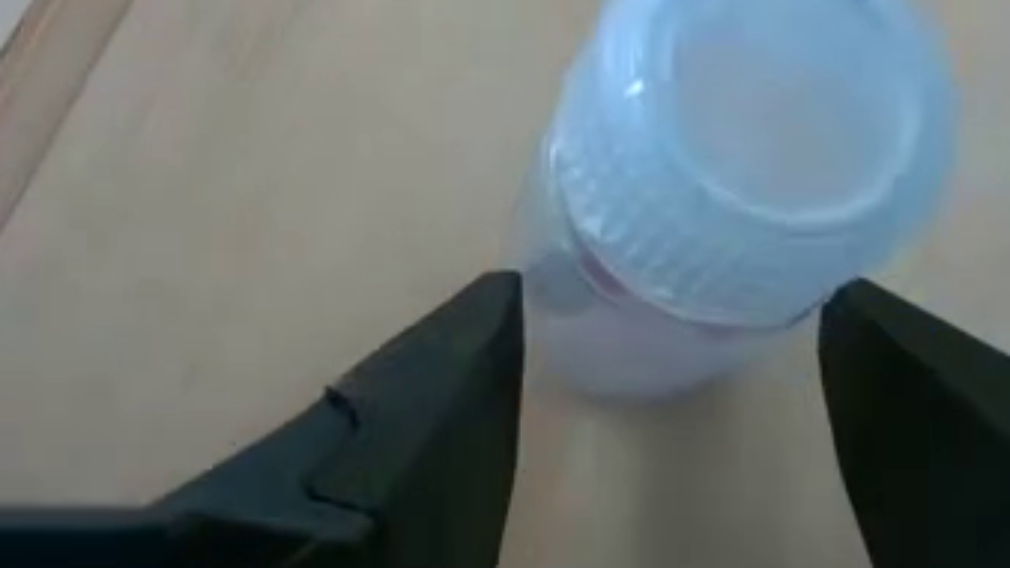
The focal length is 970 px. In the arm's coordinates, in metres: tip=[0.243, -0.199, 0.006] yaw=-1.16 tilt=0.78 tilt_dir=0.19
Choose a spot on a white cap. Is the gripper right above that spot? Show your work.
White cap: at (751, 144)
Going straight down, the gripper lands at: (691, 323)
Error right in the picture ≈ -0.004 m
Error up in the picture ≈ 0.006 m
Picture right, in the arm's axes = (cos(yaw), sin(yaw)) = (cos(-1.16), sin(-1.16)) = (0.399, -0.917)
Picture up, in the arm's axes = (-sin(yaw), cos(yaw)) = (0.917, 0.399)
Move = error right * picture right + error up * picture up = -0.004 * (0.399, -0.917) + 0.006 * (0.917, 0.399) = (0.004, 0.006) m
Target = tip + move = (0.243, -0.199) + (0.004, 0.006) = (0.247, -0.193) m
Length of the move = sqrt(0.004^2 + 0.006^2) = 0.007 m
Lined up (within 0.02 m)? 0.007 < 0.02, so yes
